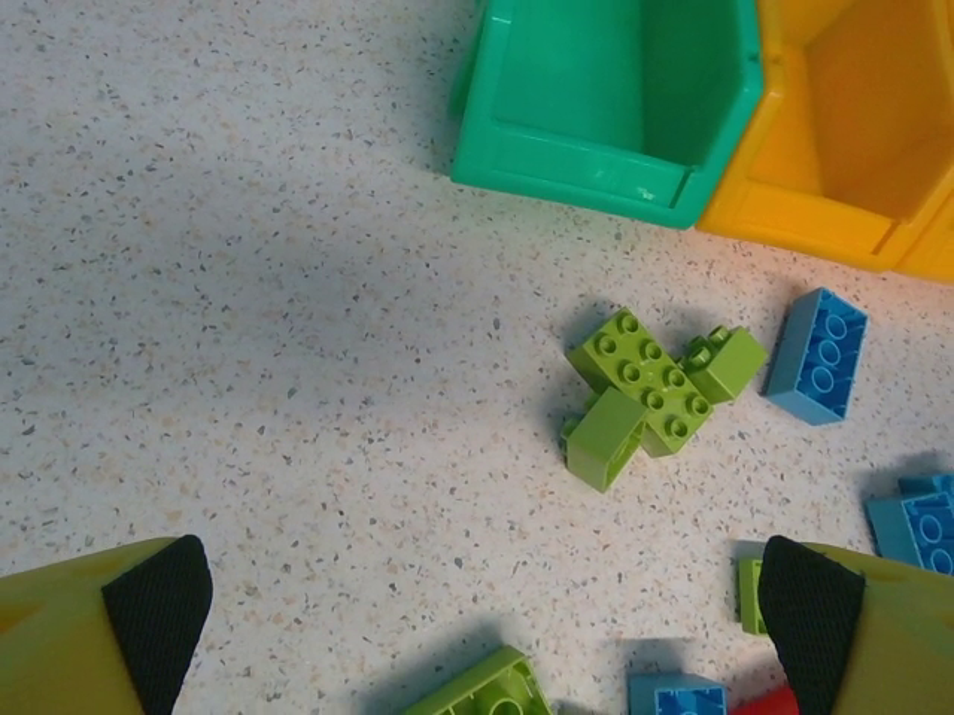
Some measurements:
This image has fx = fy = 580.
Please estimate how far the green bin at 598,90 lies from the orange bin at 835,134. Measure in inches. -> roughly 6.0 inches
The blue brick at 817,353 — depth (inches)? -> The camera is 11.3 inches from the blue brick at 817,353.
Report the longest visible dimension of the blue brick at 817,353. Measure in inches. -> 2.7 inches, roughly.
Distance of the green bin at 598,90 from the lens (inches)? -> Approximately 12.5 inches.
